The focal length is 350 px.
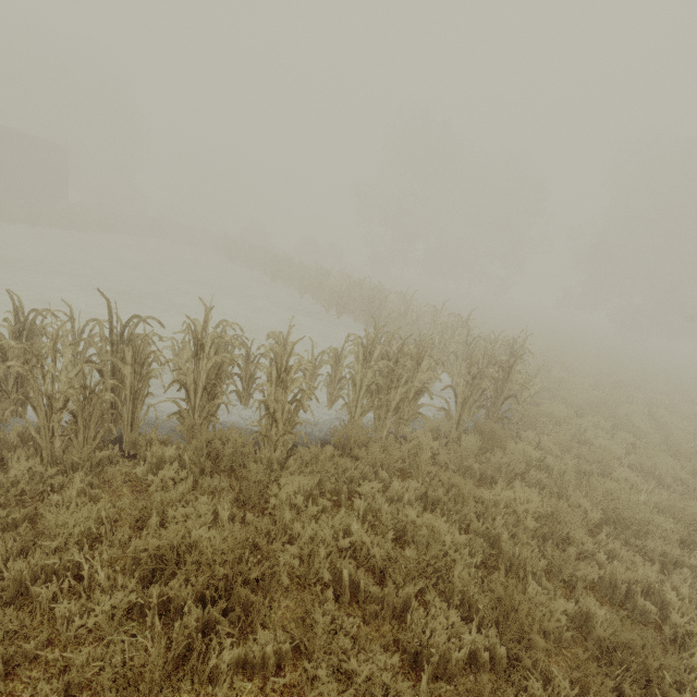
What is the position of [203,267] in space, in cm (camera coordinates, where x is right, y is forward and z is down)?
(-960, 2302, -536)

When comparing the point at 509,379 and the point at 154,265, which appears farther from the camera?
the point at 154,265

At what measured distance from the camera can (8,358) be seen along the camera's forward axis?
4.55m

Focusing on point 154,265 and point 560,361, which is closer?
point 560,361

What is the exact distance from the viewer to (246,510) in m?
4.07

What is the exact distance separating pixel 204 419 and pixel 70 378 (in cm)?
160

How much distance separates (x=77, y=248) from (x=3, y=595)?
76.1 ft

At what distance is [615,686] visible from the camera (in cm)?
296

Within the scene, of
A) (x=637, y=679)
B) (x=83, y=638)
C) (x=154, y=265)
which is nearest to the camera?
(x=83, y=638)

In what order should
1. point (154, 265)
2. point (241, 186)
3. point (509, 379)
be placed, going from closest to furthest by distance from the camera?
1. point (509, 379)
2. point (154, 265)
3. point (241, 186)

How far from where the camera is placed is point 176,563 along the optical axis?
3.33m

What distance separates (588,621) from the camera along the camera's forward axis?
11.7 feet

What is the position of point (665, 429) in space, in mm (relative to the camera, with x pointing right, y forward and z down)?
(8255, 9062, 2110)

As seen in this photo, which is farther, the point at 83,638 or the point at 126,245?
the point at 126,245

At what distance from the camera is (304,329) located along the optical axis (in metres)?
13.6

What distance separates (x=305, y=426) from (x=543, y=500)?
154 inches

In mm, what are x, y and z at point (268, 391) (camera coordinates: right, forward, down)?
(-1086, 4727, 583)

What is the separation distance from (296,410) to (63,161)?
107 feet

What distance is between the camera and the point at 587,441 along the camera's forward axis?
7914 millimetres
